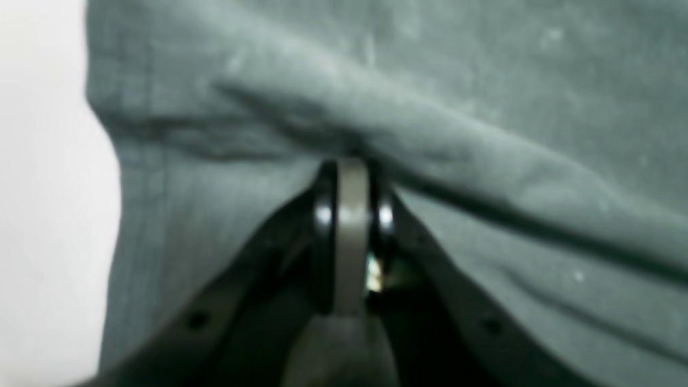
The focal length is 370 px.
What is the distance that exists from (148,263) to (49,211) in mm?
39

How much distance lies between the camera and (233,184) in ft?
0.423

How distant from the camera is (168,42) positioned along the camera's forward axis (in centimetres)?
11.5

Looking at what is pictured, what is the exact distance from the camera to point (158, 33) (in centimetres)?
11.5

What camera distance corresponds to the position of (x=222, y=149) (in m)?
0.126

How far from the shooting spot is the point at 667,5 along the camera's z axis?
123mm

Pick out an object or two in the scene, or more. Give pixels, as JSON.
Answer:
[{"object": "shirt", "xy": [513, 95]}]

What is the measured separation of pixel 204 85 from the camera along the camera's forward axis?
0.115 metres

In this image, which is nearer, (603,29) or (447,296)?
(447,296)

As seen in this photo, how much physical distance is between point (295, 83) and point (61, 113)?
8.4 centimetres

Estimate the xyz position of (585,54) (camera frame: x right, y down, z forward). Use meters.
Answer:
(0.085, -0.049, 0.130)

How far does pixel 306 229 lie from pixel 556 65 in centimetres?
10.8

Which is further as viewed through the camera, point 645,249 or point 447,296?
point 645,249

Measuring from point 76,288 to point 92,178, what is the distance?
39 mm

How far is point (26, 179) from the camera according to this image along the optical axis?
0.418 ft

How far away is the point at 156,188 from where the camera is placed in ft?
0.417

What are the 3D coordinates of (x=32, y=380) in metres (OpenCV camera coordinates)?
(-0.113, 0.068, 0.128)
